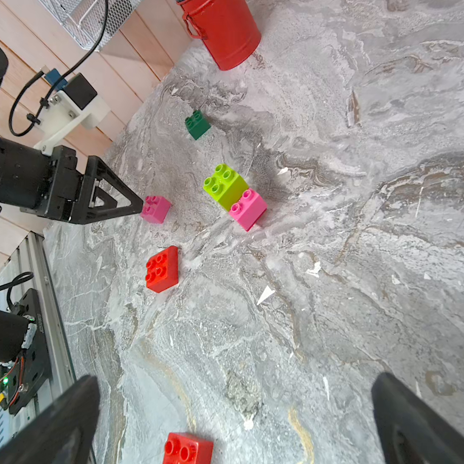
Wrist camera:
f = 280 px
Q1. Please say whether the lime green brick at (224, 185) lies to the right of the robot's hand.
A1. no

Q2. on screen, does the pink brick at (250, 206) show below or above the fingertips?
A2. above

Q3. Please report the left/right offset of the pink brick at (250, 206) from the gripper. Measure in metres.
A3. right by 0.009 m

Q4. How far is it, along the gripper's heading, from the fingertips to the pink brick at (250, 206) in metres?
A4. 0.192 m

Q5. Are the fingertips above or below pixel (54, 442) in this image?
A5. above

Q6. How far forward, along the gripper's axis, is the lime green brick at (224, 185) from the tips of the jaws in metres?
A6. 0.201 m

